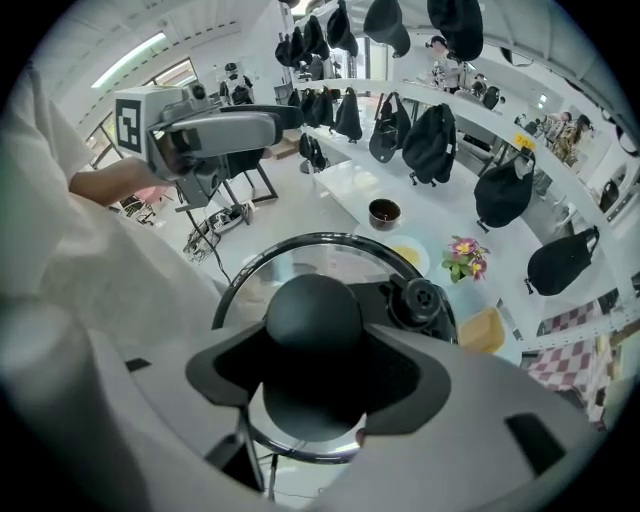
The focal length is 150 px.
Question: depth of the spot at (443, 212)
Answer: 486 mm

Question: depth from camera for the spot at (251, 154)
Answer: 167 mm

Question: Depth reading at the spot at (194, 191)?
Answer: 139 mm

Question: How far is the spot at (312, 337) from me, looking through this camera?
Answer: 88 mm

